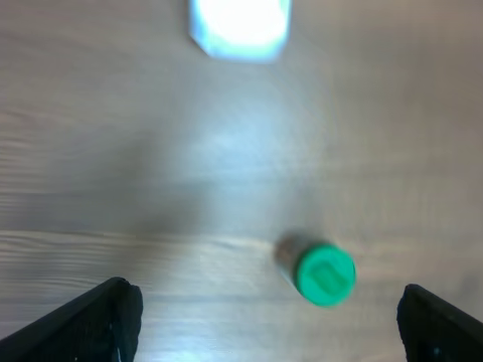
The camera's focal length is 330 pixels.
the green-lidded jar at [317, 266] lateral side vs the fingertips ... Right.
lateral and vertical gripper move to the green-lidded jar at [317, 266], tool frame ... Right 2.2 inches; down 6.4 inches.
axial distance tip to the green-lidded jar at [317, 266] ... 8.0 inches.
